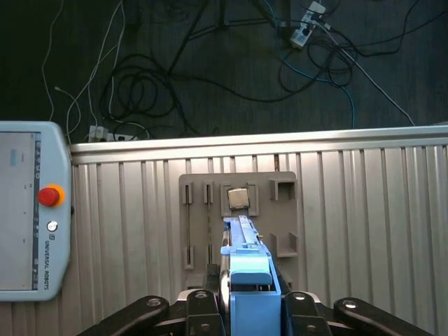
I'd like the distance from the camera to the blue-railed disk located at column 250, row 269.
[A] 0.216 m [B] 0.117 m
B
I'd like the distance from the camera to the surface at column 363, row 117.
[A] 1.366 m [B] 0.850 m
A
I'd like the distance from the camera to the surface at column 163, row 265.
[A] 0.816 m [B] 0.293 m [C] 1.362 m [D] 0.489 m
D
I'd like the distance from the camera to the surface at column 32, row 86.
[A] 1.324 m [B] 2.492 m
A
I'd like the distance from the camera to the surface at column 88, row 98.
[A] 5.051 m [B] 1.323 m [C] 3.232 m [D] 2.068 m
B
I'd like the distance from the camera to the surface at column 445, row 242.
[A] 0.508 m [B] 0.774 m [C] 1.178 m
A
